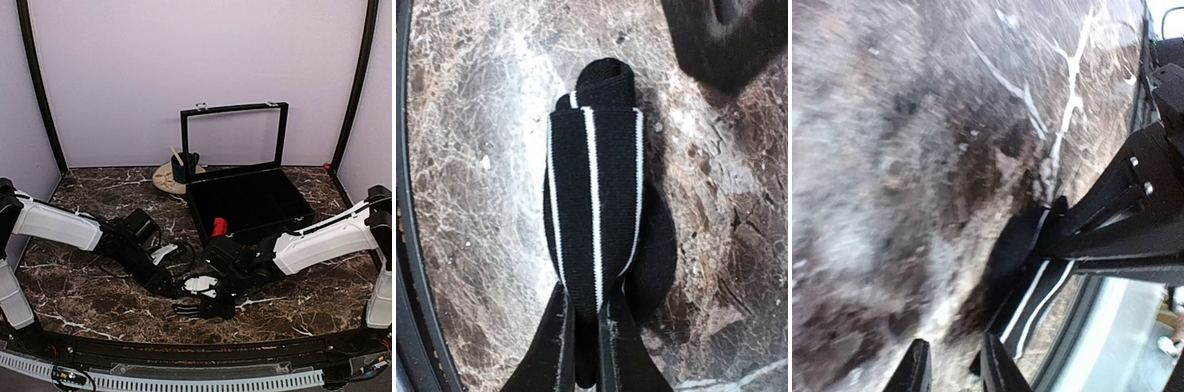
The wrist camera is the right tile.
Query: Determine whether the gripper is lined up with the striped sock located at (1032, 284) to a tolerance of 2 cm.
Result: no
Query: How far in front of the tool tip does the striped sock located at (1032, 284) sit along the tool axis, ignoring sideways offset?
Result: 3.3 cm
